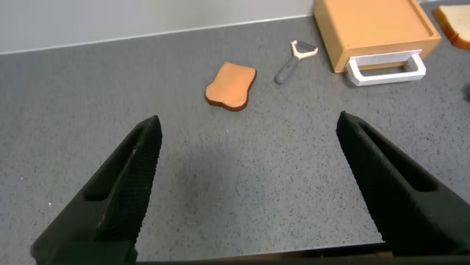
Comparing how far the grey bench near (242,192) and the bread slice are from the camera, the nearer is the grey bench.
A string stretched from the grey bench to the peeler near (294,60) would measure 0.326m.
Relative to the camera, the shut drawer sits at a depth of 0.497m.
